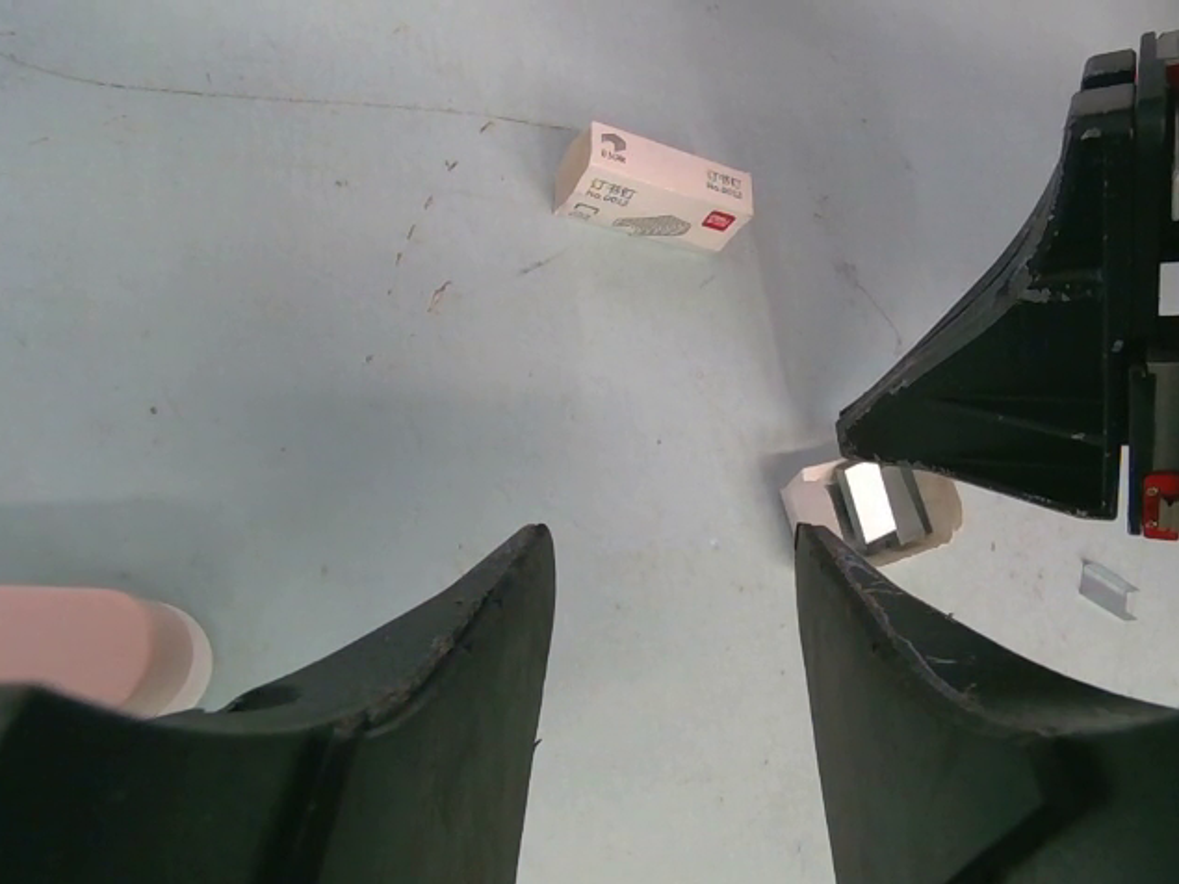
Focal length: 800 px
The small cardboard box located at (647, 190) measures 3 centimeters across.
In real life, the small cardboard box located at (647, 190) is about 6 centimeters long.
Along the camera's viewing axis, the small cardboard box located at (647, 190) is 23 centimeters out.
